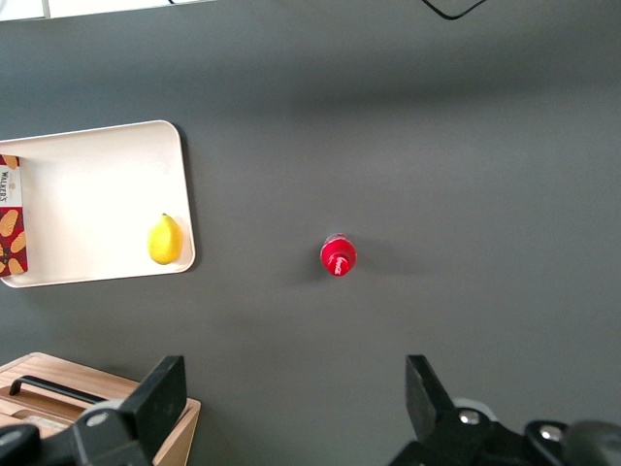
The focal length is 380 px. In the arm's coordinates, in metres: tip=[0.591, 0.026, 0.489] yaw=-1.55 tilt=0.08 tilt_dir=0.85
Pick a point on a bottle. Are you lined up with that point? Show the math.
Bottle: pixel (337, 254)
Going straight down, the gripper lands at: (325, 251)
Gap right in the image ≈ 0.016 m
Gap up in the image ≈ -0.001 m
Image right, in the arm's axes = (cos(yaw), sin(yaw)) = (cos(-1.55), sin(-1.55)) = (0.021, -1.000)
Image up, in the arm's axes = (-sin(yaw), cos(yaw)) = (1.000, 0.021)
Move = gap right * image right + gap up * image up = 0.016 * (0.021, -1.000) + (-0.001) * (1.000, 0.021) = (-0.001, -0.016) m
Goal = tip + move = (0.591, 0.026) + (-0.001, -0.016) = (0.590, 0.010) m
Distance to move = sqrt((-0.001)^2 + (-0.016)^2) = 0.016 m
Lined up (within 0.02 m)? 0.016 < 0.02, so yes
